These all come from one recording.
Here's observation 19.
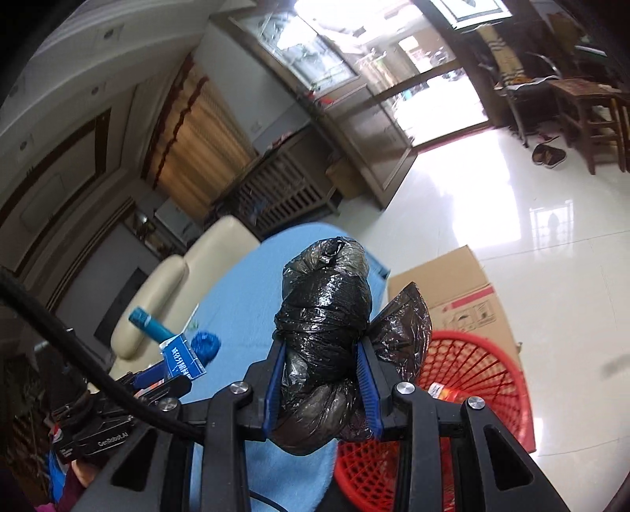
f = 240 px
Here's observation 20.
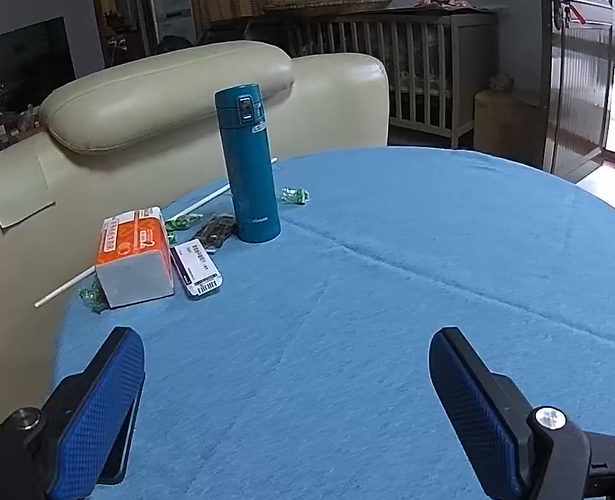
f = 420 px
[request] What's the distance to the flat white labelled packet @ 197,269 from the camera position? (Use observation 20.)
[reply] Looks like 53.8 cm.
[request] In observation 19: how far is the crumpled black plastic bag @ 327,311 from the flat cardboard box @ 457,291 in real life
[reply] That's roughly 43.7 cm.
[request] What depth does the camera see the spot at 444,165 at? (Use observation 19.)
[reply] Roughly 164.4 cm.
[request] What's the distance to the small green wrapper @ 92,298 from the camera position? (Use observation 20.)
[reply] About 51.3 cm from the camera.
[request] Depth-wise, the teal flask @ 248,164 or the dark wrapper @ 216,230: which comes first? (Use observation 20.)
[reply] It's the teal flask.
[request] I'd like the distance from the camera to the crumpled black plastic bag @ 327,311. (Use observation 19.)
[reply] It's about 11.1 cm away.
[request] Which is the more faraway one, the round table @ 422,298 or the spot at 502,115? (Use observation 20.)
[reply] My answer is the spot at 502,115.
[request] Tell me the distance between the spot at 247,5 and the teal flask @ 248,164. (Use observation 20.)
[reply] ~373.0 cm
